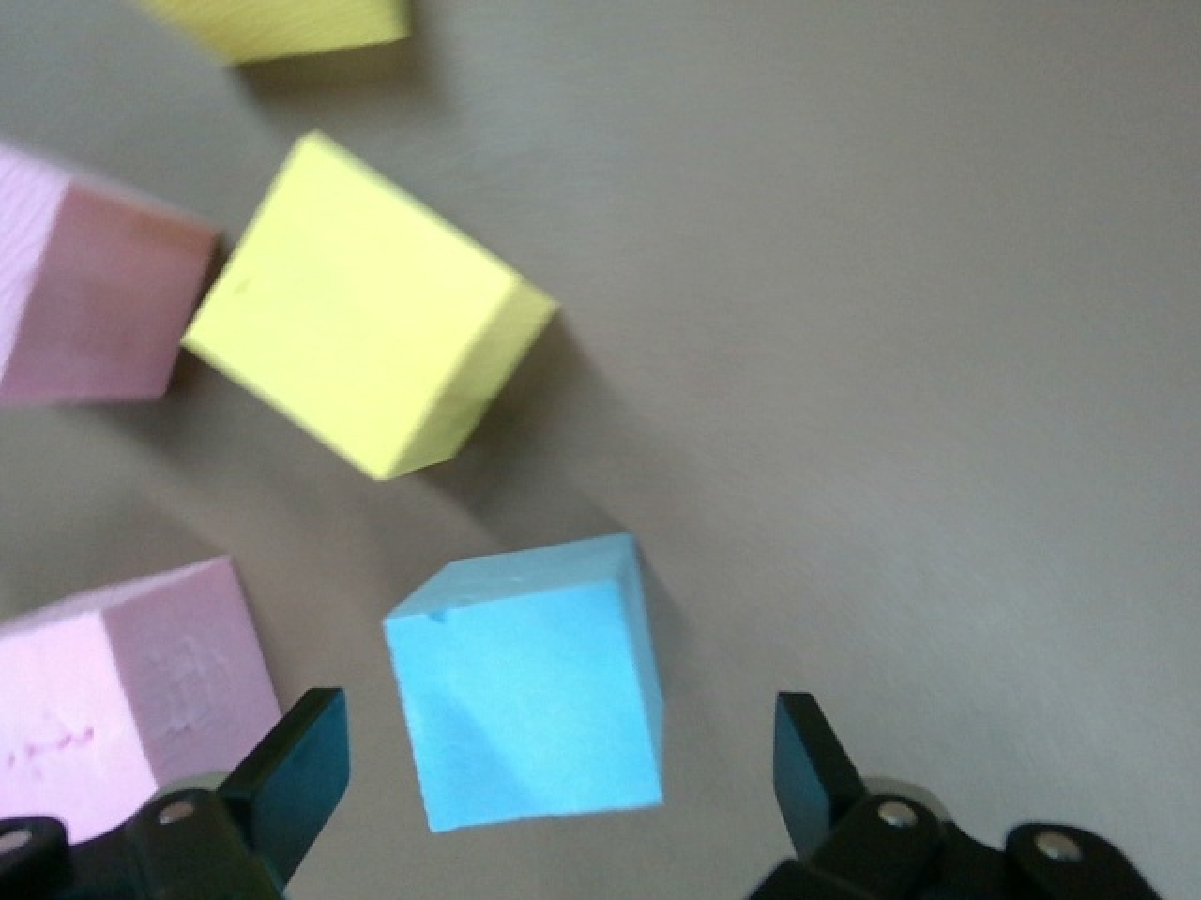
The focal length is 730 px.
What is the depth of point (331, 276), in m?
0.174
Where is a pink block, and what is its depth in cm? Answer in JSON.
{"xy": [102, 267], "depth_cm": 19.8}
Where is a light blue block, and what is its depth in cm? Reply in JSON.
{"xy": [522, 657], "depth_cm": 17.7}
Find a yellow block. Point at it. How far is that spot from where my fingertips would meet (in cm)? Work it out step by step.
Where the fingertips would meet: at (560, 732), depth ≈ 16.4 cm
Yellow block: at (361, 314), depth ≈ 17.4 cm
Ahead = object depth − fingertip depth = 17.4 − 16.4 = 1.0 cm
Right of the fingertips ≈ -4.9 cm
Down from the fingertips ≈ -9.7 cm
Total distance = √(ahead² + right² + down²) = √(1.0² + (-4.9)² + (-9.7)²) = 10.9 cm
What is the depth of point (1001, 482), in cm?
22.4
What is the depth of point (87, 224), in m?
0.188
